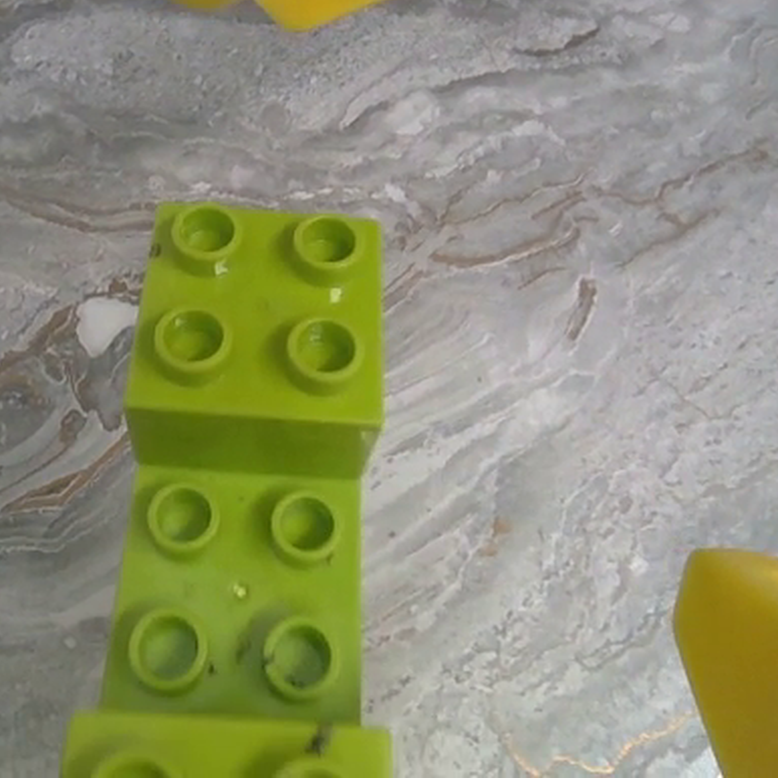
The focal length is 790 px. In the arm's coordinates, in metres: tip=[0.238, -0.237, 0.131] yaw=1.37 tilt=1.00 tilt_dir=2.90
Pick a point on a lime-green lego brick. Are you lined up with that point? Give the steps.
Lime-green lego brick: at (111, 742)
Where the gripper would land if lowered vertically: (302, 601)
Gap right in the image ~ -0.020 m
Gap up in the image ~ -0.015 m
Image right, in the arm's axes = (cos(yaw), sin(yaw)) = (cos(1.37), sin(1.37)) = (0.199, 0.980)
Image up, in the arm's axes = (-sin(yaw), cos(yaw)) = (-0.980, 0.199)
Move = gap right * image right + gap up * image up = -0.020 * (0.199, 0.980) + (-0.015) * (-0.980, 0.199) = (0.011, -0.023) m
Target = tip + move = (0.238, -0.237) + (0.011, -0.023) = (0.249, -0.260) m
Length of the move = sqrt(0.011**2 + (-0.023)**2) = 0.025 m
Lined up (within 0.02 m)? 0.025 >= 0.02, so no
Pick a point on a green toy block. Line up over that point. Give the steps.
Green toy block: at (254, 375)
Where the gripper would land if lowered vertically: (302, 601)
Gap right in the image ~ -0.006 m
Gap up in the image ~ 0.025 m
Image right, in the arm's axes = (cos(yaw), sin(yaw)) = (cos(1.37), sin(1.37)) = (0.199, 0.980)
Image up, in the arm's axes = (-sin(yaw), cos(yaw)) = (-0.980, 0.199)
Move = gap right * image right + gap up * image up = -0.006 * (0.199, 0.980) + 0.025 * (-0.980, 0.199) = (-0.026, -0.001) m
Target = tip + move = (0.238, -0.237) + (-0.026, -0.001) = (0.212, -0.238) m
Length of the move = sqrt((-0.026)**2 + (-0.001)**2) = 0.026 m
Already lined up (within 0.02 m)? 0.026 >= 0.02, so no
